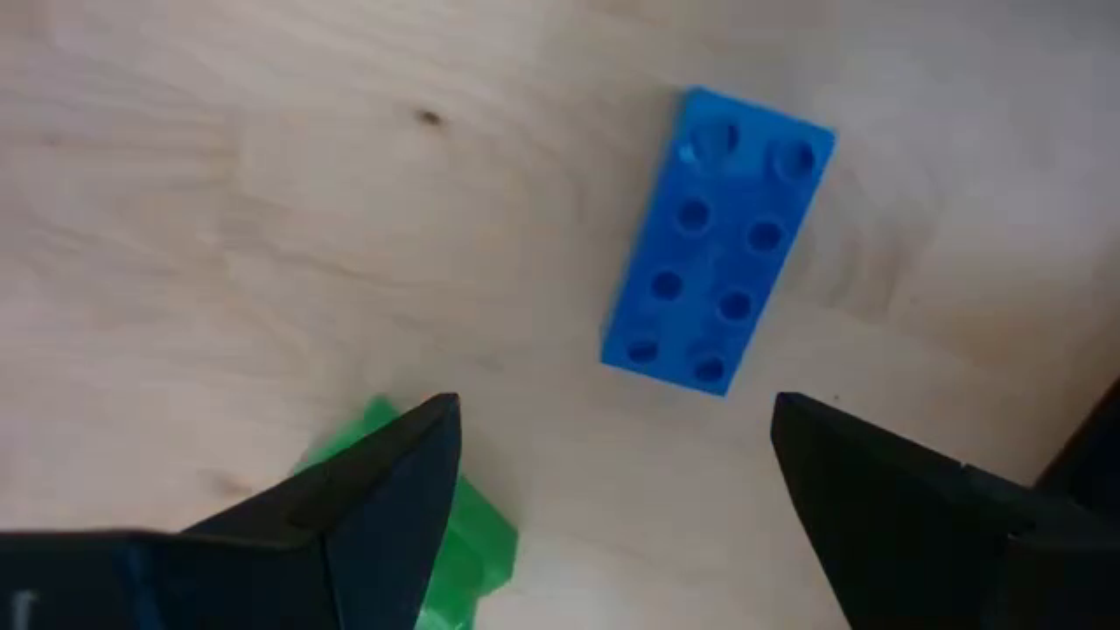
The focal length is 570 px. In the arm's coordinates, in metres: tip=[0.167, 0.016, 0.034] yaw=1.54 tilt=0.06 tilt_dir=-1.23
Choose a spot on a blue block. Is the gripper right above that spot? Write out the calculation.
Blue block: at (718, 237)
Going straight down, the gripper lands at: (614, 359)
Error right in the picture ~ 0.020 m
Error up in the picture ~ 0.030 m
Picture right, in the arm's axes = (cos(yaw), sin(yaw)) = (cos(1.54), sin(1.54)) = (0.031, 1.000)
Picture up, in the arm's axes = (-sin(yaw), cos(yaw)) = (-1.000, 0.031)
Move = error right * picture right + error up * picture up = 0.020 * (0.031, 1.000) + 0.030 * (-1.000, 0.031) = (-0.029, 0.021) m
New position = tip + move = (0.167, 0.016) + (-0.029, 0.021) = (0.138, 0.037) m
Length of the move = sqrt((-0.029)**2 + 0.021**2) = 0.036 m
Lined up (within 0.02 m)? 0.036 >= 0.02, so no
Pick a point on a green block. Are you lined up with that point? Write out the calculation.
Green block: at (478, 539)
Going straight down, the gripper lands at: (614, 359)
Error right in the picture ~ -0.036 m
Error up in the picture ~ -0.060 m
Picture right, in the arm's axes = (cos(yaw), sin(yaw)) = (cos(1.54), sin(1.54)) = (0.031, 1.000)
Picture up, in the arm's axes = (-sin(yaw), cos(yaw)) = (-1.000, 0.031)
Move = error right * picture right + error up * picture up = -0.036 * (0.031, 1.000) + (-0.060) * (-1.000, 0.031) = (0.059, -0.038) m
New position = tip + move = (0.167, 0.016) + (0.059, -0.038) = (0.226, -0.022) m
Length of the move = sqrt(0.059**2 + (-0.038)**2) = 0.070 m
Lined up (within 0.02 m)? 0.070 >= 0.02, so no
